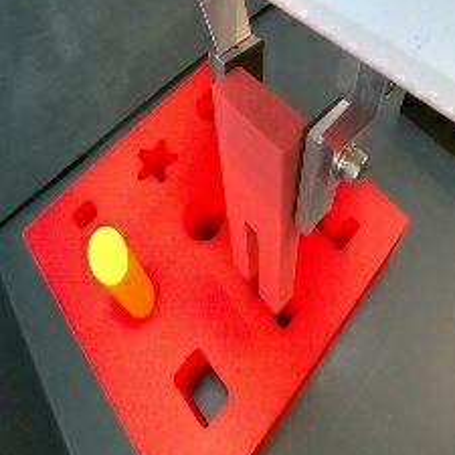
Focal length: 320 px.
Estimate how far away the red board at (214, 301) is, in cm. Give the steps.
Physical size ≈ 23.6 cm
Opposite edges: (64, 194), (309, 369)
Apparent size = √((309 − 64)² + (369 − 194)²) = 301 px
Distance = focal length × physical size ÷ apparent size = 320 × 23.6 ÷ 301 = 25.1 cm
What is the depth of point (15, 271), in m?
0.31
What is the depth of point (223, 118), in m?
0.13
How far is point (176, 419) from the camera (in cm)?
20.7
